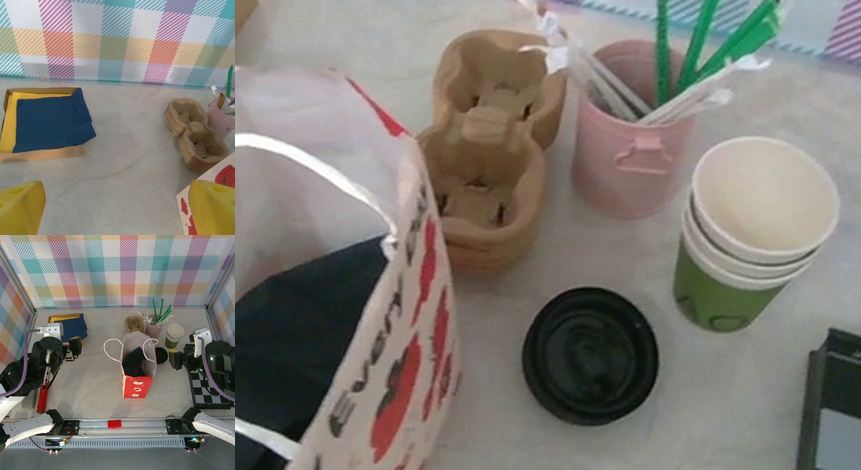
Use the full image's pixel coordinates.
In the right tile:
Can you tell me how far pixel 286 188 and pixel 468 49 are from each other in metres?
0.25

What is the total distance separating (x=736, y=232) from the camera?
0.42m

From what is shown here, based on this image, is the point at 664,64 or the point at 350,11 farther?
the point at 350,11

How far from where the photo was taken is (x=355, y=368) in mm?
236

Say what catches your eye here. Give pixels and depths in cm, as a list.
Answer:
- round black lid (590, 355): 48.8 cm

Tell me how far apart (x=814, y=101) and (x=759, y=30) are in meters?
0.24

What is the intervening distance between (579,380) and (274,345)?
0.20 m

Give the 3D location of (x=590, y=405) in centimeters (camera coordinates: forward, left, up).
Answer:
(47.0, -2.8, -11.3)

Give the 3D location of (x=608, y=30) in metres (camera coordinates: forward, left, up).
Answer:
(0.733, -0.064, 0.218)

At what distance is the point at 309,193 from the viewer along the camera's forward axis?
14.99 inches

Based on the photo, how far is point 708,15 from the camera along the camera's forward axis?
50.1cm

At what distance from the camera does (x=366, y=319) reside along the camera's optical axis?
0.782ft

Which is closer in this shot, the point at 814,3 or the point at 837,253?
the point at 837,253

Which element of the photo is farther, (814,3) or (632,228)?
(814,3)

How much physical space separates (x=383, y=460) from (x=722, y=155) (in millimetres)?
269

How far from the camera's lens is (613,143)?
515mm

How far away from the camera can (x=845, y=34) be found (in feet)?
2.30

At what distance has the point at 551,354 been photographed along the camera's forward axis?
0.48 meters
